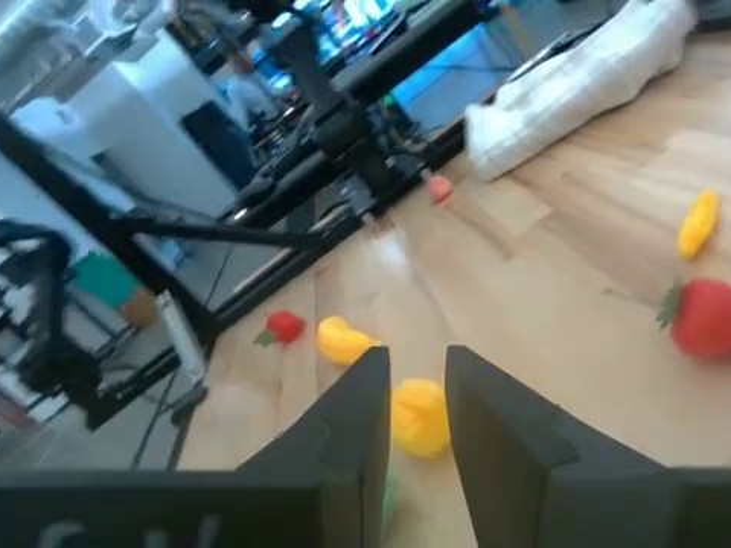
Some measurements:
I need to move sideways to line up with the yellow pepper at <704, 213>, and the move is one hundred ninety-five millimetres right.
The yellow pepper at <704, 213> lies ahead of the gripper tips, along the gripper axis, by two hundred eight millimetres.
